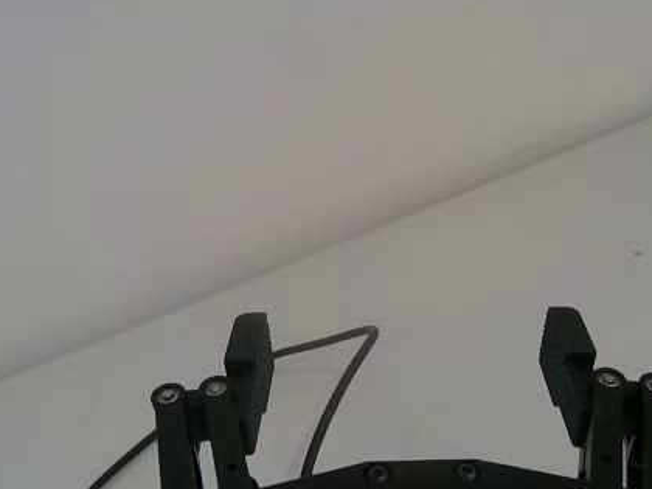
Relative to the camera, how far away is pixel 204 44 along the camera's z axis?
1.491 ft

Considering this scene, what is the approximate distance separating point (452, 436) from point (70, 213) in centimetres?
33.6

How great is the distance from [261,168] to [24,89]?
0.174 metres

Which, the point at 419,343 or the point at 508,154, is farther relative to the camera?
the point at 508,154

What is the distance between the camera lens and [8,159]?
0.457 meters

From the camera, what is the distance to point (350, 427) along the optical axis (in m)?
0.373

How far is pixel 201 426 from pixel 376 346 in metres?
0.288

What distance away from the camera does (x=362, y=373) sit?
0.410 meters

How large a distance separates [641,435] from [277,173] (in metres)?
0.419

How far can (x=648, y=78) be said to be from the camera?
23.27 inches

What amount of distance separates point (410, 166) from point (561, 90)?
16.5cm

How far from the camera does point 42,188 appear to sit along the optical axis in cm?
47.7

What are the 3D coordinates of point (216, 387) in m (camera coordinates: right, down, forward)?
(-0.028, 0.037, 0.157)

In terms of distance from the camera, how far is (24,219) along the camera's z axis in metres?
0.485

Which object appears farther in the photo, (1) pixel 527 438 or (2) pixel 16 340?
(2) pixel 16 340

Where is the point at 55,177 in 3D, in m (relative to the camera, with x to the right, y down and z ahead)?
(-0.198, -0.048, 0.475)

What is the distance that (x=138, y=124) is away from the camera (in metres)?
0.470

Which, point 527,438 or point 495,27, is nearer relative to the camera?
point 527,438

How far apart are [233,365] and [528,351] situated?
0.283 meters

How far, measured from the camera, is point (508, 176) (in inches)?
23.14

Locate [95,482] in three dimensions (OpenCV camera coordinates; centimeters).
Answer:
(-14.7, 15.2, 39.3)
